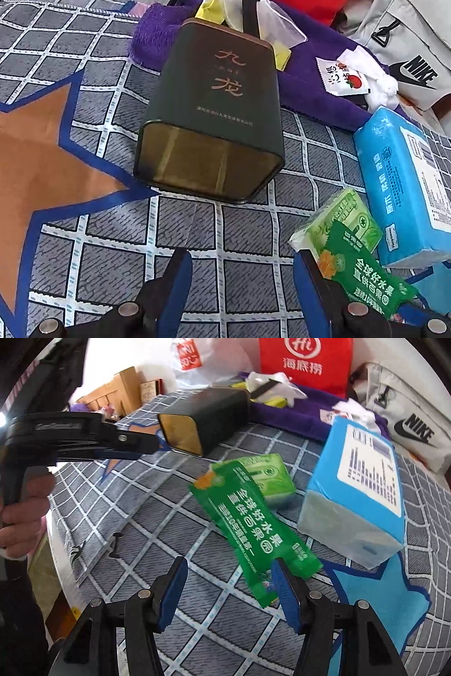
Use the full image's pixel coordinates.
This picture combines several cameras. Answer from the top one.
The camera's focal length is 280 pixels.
Please give distance of the dark green open tin at pixel (216, 112) from the grey Nike pouch at pixel (405, 63). Answer: About 457 millimeters
open gripper how much for the dark green open tin at pixel (216, 112)? Answer: About 74 millimeters
Could you figure out which of the sachet at pixel (364, 270) and the dark green open tin at pixel (216, 112) is farther away? Answer: The sachet
What is the direct line distance between the sachet at pixel (364, 270) and the blue tissue pack at pixel (405, 184)? Answer: About 88 millimeters
